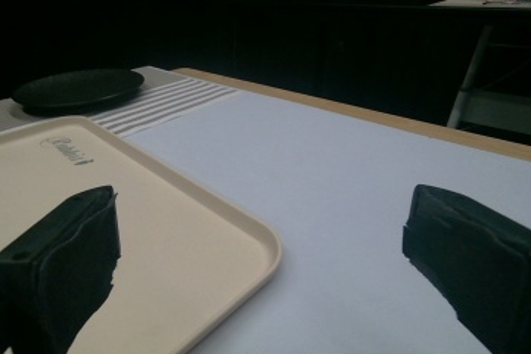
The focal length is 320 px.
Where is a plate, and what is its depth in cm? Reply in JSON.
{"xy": [73, 92], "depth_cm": 54.3}
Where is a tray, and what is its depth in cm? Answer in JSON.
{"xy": [201, 251], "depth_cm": 22.9}
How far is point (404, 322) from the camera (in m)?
0.182
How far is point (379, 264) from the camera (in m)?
0.219
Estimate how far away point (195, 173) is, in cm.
32.7
